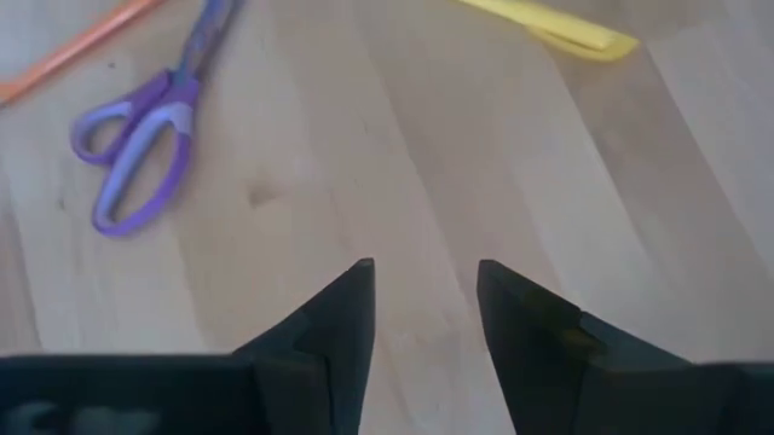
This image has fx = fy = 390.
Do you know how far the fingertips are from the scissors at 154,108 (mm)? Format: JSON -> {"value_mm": 201}
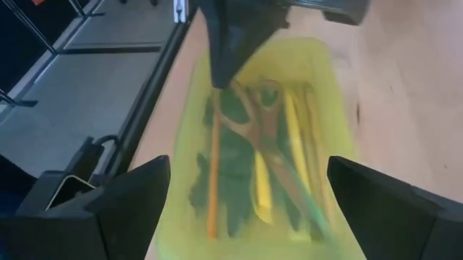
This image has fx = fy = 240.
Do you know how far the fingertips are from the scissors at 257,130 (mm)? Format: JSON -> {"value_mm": 135}
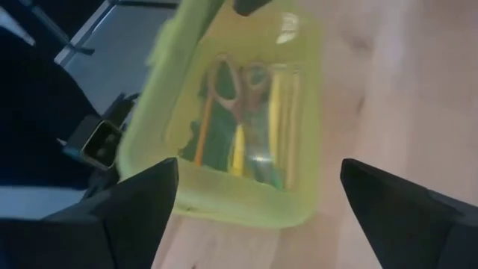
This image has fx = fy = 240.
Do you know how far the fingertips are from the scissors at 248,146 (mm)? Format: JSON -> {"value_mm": 124}
